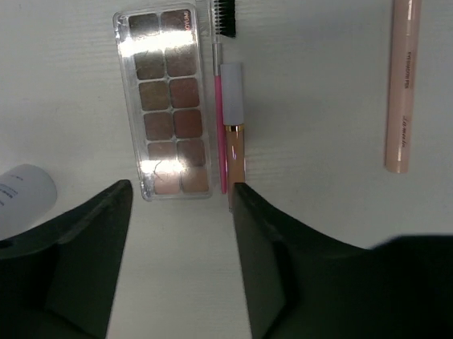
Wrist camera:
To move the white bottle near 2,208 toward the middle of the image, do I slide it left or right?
right
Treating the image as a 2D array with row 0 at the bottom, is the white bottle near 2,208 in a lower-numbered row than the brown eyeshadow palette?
yes
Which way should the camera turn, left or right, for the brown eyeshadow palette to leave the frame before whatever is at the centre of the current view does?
right
